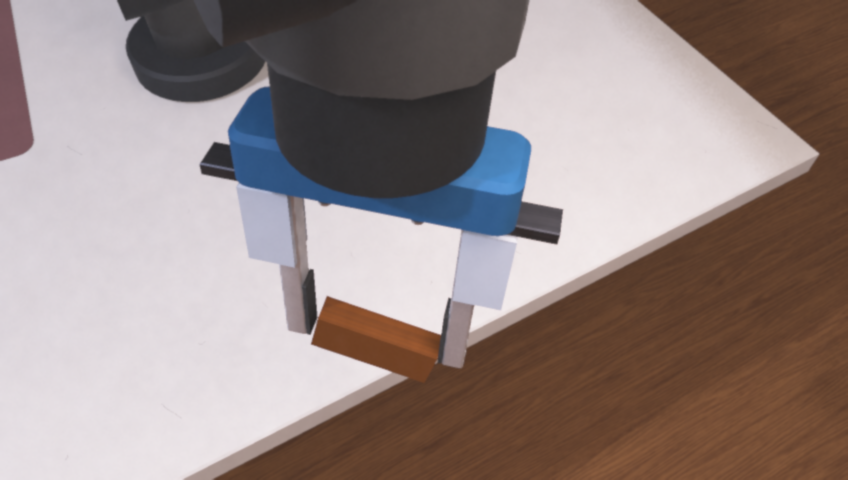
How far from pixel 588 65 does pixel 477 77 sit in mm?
618

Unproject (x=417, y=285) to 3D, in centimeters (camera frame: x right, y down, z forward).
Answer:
(-0.6, 3.9, 60.6)

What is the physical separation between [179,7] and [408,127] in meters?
0.560

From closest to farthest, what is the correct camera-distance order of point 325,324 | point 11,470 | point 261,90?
point 261,90
point 325,324
point 11,470

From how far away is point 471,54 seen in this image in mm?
180

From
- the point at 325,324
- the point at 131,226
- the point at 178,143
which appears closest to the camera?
the point at 325,324

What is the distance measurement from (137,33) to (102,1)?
13.2 centimetres

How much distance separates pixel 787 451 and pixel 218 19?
1254 mm

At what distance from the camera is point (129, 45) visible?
28.90 inches

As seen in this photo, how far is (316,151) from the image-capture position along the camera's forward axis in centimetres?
20.9

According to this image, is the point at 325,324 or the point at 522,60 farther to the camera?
the point at 522,60

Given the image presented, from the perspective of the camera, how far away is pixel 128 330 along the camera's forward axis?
1.909 feet

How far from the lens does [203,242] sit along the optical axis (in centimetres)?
63.3

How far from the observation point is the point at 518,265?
0.617 m

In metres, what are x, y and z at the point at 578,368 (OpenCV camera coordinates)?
(0.269, 0.224, 1.244)

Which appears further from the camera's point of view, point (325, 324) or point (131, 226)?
point (131, 226)

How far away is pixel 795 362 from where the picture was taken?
4.096 ft

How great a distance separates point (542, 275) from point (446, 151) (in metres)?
0.415

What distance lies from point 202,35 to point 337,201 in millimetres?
530

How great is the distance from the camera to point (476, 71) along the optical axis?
18.5 cm

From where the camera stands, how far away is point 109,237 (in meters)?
0.636

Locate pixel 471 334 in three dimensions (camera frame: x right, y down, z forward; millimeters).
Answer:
(39, 78, 586)
